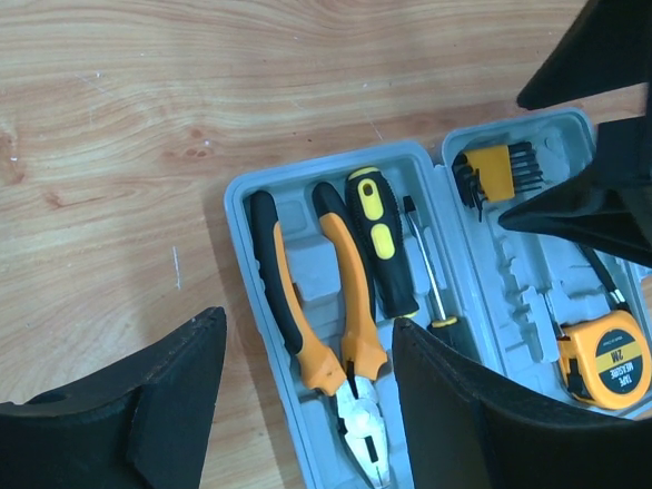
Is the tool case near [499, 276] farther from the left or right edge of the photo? left
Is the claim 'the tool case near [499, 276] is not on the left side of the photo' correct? yes
